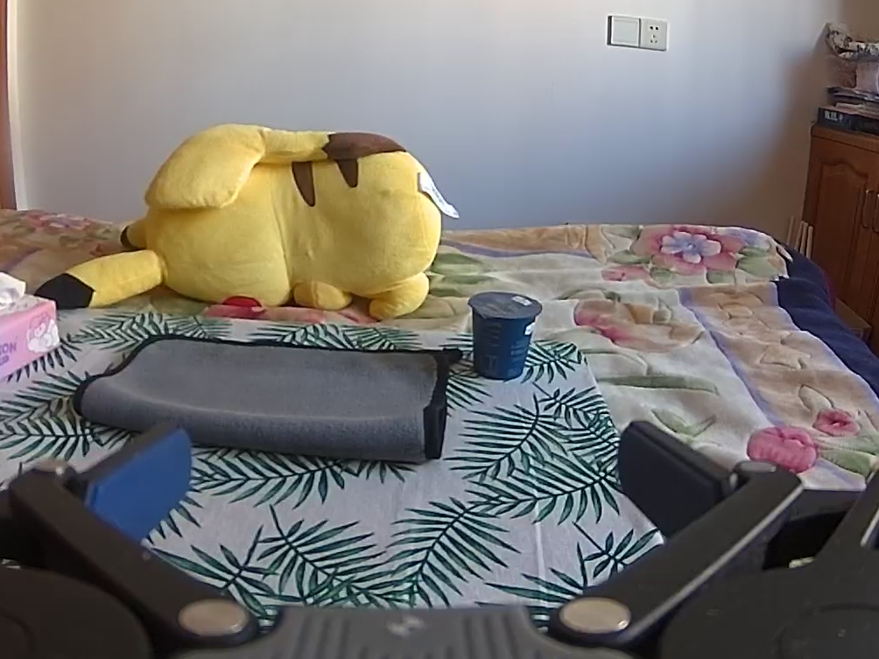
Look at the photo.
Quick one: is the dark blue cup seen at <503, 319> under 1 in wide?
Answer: No
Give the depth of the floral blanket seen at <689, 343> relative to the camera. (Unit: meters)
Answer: 0.71 m
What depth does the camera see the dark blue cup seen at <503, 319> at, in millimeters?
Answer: 566 mm
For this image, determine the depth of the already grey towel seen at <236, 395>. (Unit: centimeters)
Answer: 52 cm
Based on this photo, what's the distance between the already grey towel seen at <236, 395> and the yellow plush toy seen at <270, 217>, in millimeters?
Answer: 308 mm
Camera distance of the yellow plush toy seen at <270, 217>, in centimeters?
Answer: 77 cm
